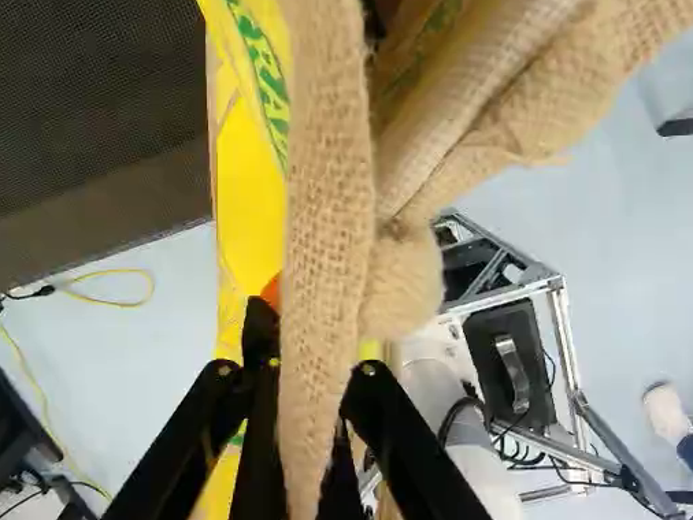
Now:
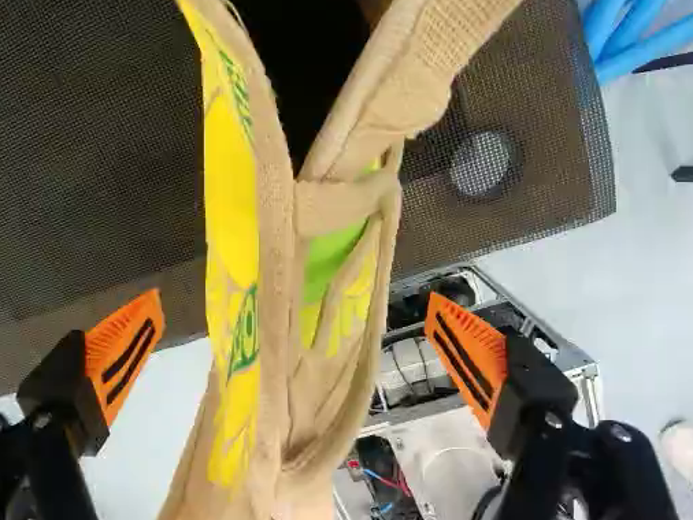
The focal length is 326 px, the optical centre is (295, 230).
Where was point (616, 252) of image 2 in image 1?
[601, 207]
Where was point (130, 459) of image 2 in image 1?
[122, 411]
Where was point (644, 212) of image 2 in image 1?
[629, 167]
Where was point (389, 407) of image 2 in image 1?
hidden
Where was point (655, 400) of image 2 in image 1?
[638, 361]
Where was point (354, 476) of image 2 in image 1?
hidden
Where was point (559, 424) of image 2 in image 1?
on the gripper
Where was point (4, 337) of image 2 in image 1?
out of view
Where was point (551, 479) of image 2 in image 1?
on the gripper
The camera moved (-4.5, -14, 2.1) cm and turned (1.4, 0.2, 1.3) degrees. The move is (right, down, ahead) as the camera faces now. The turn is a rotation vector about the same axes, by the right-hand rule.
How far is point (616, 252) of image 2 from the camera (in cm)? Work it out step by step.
Match in image 1: (601, 207)
Lens distortion: too large to triangulate
Depth by eye ≈ 102.3 cm
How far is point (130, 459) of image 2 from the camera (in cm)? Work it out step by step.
Match in image 1: (122, 411)
Lens distortion: small
Without the rotation = (122, 411) rotated by (-1.4, -0.2, -1.3) degrees = (122, 426)
Disparity in y = 426 - 459 = -33 px
Pixels from centre = 426 - 230 = 196 px
Depth = (focal length * move down - pixels from centre * move ahead) / disparity = (326 * (-14) - 196 * 2.1) / (-33) = (-4564 - 411.6) / (-33) = -4975.6 / (-33) = 150.8 cm
